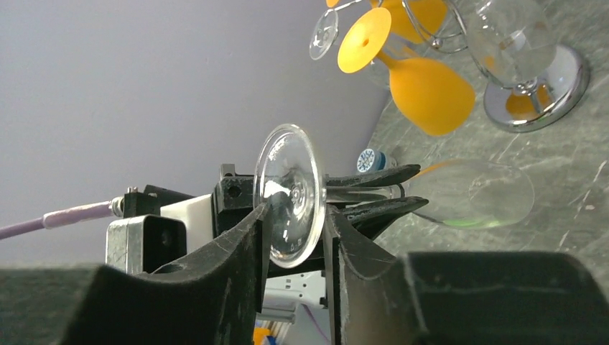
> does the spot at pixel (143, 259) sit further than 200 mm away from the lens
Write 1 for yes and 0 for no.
0
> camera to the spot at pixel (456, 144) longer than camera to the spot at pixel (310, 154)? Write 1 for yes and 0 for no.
1
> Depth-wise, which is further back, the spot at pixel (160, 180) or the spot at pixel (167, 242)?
That's the spot at pixel (160, 180).
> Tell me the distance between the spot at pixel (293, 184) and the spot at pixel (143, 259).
Roughly 86 mm in a straight line.
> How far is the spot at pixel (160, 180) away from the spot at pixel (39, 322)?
About 736 mm apart.
